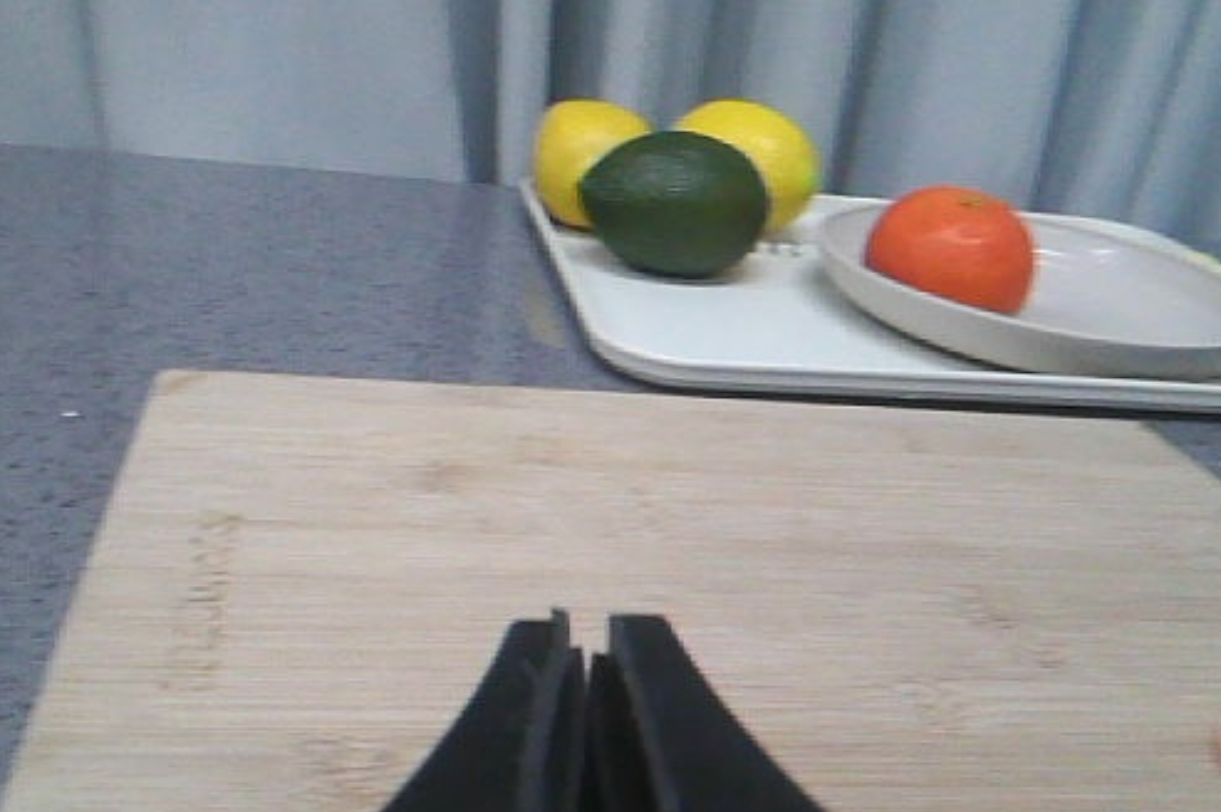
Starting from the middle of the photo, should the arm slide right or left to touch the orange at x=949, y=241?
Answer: right
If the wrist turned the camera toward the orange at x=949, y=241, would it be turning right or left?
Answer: right
